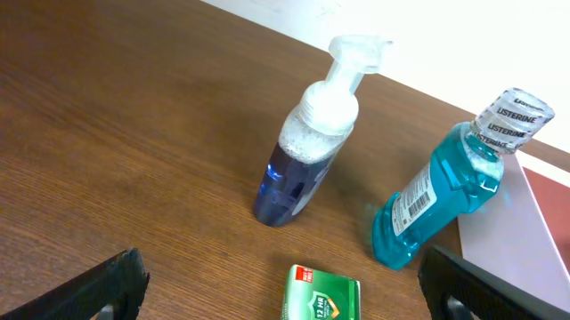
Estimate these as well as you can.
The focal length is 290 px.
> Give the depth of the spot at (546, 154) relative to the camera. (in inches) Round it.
22 inches.
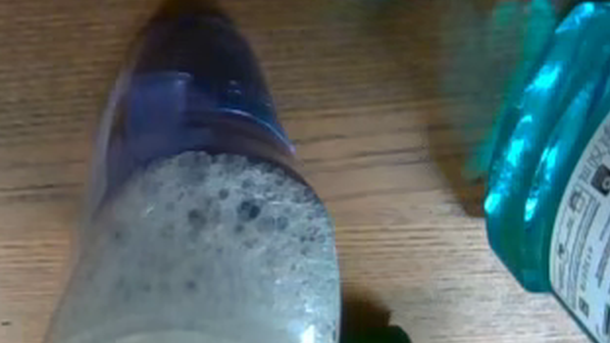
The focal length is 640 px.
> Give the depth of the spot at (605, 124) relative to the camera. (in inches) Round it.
6 inches.
